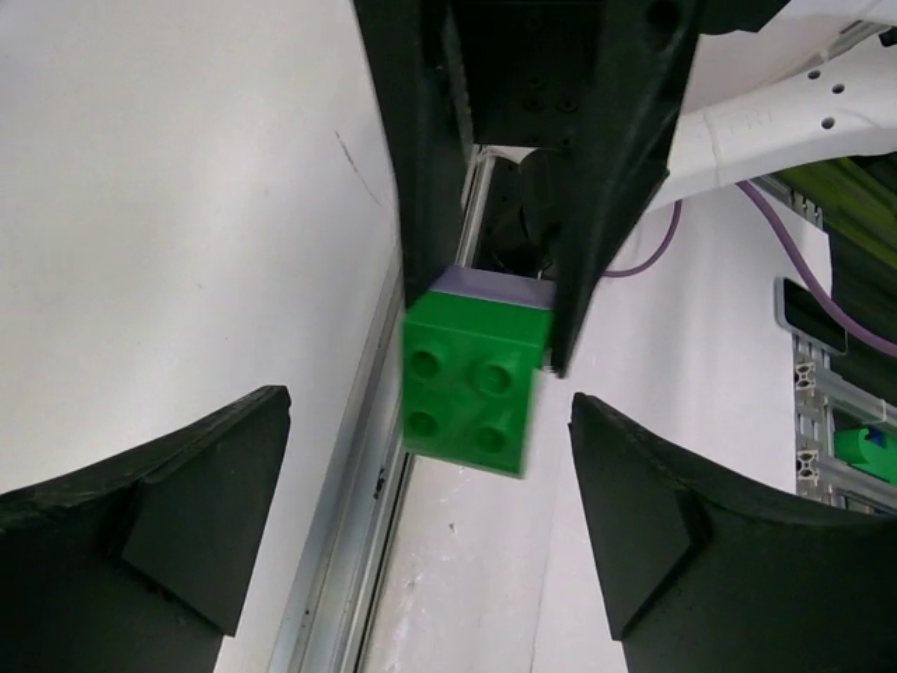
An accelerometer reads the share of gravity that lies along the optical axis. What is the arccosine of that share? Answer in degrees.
31°.
